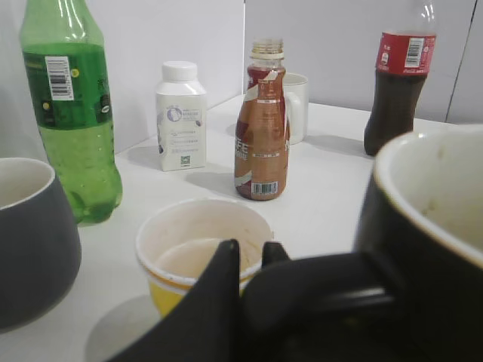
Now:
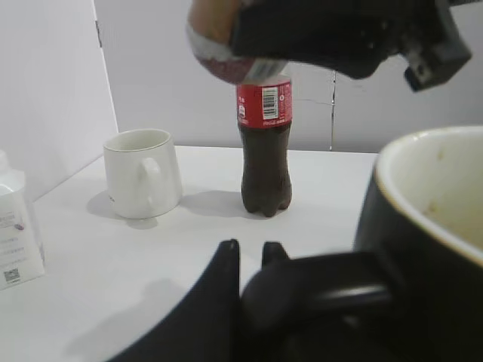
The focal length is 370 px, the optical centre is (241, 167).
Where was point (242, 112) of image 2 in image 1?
[385, 59]
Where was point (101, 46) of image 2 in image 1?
[245, 2]
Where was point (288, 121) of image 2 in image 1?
[426, 73]
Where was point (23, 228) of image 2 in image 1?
[200, 124]
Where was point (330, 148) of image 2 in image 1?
[445, 120]
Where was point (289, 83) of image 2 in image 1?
[434, 37]
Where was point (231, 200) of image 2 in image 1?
[350, 144]
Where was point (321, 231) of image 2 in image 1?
hidden
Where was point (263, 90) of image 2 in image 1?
[411, 39]
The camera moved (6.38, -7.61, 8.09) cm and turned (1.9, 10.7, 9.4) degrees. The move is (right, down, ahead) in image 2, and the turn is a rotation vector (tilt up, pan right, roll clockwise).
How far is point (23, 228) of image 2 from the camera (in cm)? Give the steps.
In image 1: (200, 124)
Lens distortion: small
Corrected for the turn = (200, 124) rotated by (-1.9, -10.7, -9.4) degrees = (122, 148)
Parallax in x = 122 - 23 = 99 px
Pixels from centre = 122 - 241 = -119 px
Depth = (focal length * move right - pixels from centre * move ahead) / parallax = (370 * 6.38 - (-119) * 8.09) / 99 = (2360.6 - (-962.71)) / 99 = 3323.31 / 99 = 33.6 cm
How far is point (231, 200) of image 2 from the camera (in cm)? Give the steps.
In image 1: (350, 144)
Lens distortion: small
Corrected for the turn = (350, 144) rotated by (-1.9, -10.7, -9.4) degrees = (274, 146)
Parallax in y = 146 - 200 = -54 px
Pixels from centre = 146 - 167 = -21 px
Depth = (focal length * move down - pixels from centre * move ahead) / parallax = (370 * (-7.61) - (-21) * 8.09) / (-54) = (-2815.7 - (-169.89)) / (-54) = -2645.81 / (-54) = 49.0 cm
